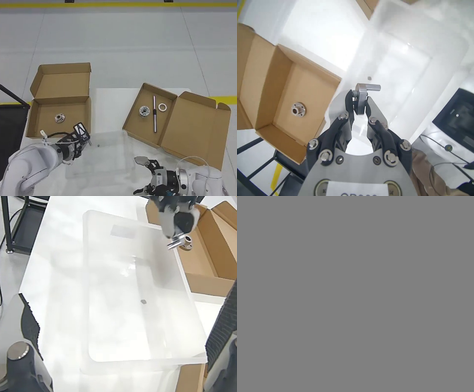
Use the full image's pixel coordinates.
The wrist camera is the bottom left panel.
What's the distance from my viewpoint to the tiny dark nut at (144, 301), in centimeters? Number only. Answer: 41.7
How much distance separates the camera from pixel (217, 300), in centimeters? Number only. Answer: 50.5
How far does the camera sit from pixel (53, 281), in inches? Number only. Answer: 14.9
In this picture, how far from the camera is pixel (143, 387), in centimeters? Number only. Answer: 33.8
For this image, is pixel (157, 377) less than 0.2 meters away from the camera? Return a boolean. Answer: false
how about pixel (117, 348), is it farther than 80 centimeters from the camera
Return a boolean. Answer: false
